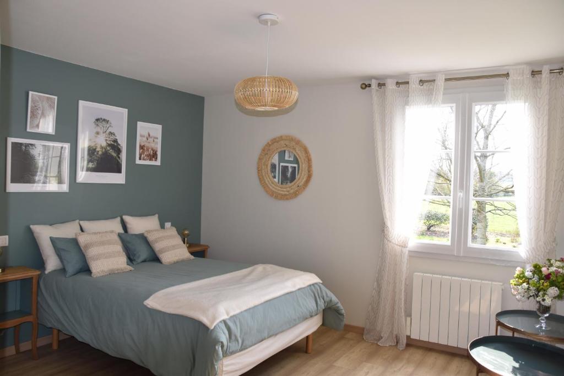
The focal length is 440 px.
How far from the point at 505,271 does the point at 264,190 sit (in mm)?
2665

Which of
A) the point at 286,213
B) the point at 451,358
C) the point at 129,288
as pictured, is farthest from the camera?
the point at 286,213

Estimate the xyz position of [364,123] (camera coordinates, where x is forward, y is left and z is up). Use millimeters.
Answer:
(4543, -856, 665)

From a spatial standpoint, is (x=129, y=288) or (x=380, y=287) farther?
(x=380, y=287)

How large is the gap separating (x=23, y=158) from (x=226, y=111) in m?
2.41

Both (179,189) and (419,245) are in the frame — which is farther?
(179,189)

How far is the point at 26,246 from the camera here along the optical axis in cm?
384

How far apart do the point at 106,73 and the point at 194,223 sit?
6.91 feet

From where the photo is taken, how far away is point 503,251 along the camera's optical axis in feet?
12.8

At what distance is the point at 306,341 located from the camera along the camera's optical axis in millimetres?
3926

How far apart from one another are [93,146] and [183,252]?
1.38 meters

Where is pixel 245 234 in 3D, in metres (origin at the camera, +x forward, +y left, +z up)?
(5.39, 0.45, -0.57)

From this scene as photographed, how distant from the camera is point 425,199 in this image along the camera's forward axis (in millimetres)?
4262

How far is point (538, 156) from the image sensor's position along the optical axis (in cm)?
364

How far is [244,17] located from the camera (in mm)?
2879

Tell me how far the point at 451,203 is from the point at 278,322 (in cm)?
203

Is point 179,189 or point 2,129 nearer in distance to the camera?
point 2,129

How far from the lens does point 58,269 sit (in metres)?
3.80

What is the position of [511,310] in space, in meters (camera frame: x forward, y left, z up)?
(3.41, -1.78, -0.95)

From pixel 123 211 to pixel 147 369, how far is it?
5.97ft

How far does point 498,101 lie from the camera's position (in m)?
3.94

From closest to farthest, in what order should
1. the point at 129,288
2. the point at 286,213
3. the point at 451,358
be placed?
the point at 129,288 < the point at 451,358 < the point at 286,213

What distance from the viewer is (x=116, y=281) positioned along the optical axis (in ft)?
11.5
